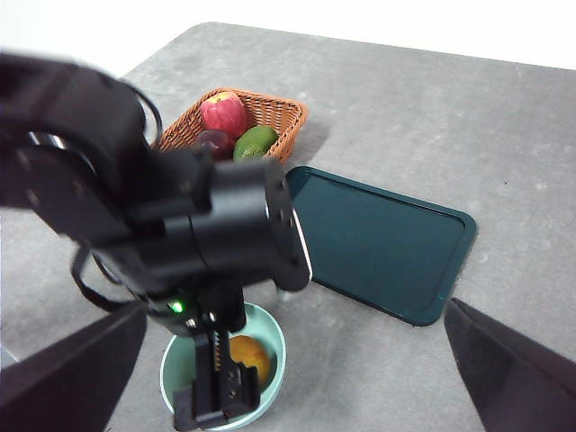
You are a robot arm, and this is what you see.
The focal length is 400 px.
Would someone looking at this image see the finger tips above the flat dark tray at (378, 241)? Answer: no
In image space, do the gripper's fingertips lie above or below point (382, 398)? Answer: above
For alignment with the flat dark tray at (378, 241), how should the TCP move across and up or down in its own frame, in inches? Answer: right 4.0, then down 5.5
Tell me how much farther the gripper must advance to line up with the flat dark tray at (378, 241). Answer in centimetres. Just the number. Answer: 34.9
